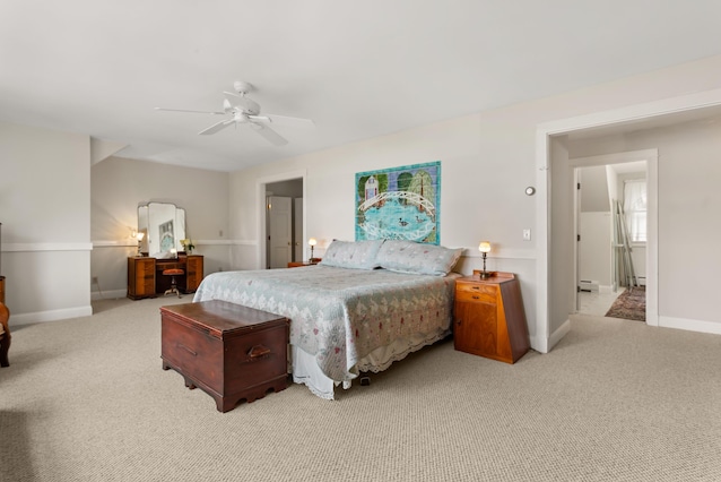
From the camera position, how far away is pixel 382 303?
2.79m

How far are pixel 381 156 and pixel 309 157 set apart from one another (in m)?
1.49

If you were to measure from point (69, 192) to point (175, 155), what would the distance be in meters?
1.68

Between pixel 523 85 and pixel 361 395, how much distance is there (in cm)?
292

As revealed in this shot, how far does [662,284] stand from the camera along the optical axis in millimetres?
4287

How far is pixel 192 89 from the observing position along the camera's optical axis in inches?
129

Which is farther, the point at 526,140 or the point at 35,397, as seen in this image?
the point at 526,140

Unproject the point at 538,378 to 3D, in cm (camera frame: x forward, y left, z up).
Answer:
(279, -136, -105)

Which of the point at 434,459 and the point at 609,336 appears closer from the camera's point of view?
the point at 434,459

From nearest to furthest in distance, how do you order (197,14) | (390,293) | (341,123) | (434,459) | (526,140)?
1. (434,459)
2. (197,14)
3. (390,293)
4. (526,140)
5. (341,123)

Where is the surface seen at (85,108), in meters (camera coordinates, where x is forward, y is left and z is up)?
(3.79, 2.85, 1.37)

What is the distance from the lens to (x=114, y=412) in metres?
2.23

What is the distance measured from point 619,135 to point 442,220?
8.15ft

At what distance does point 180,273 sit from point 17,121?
292 cm

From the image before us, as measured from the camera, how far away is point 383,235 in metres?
4.82

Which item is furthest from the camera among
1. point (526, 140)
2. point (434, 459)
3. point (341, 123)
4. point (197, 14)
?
point (341, 123)

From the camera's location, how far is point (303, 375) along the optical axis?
8.58ft

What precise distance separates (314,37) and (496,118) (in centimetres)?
219

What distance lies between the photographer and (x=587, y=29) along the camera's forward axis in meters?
2.38

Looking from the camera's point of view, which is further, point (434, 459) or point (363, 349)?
point (363, 349)

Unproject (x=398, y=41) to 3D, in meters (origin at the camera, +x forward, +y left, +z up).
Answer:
(2.51, -0.26, 1.37)

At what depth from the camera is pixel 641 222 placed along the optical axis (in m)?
7.53

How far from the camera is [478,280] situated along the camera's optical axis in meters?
3.46
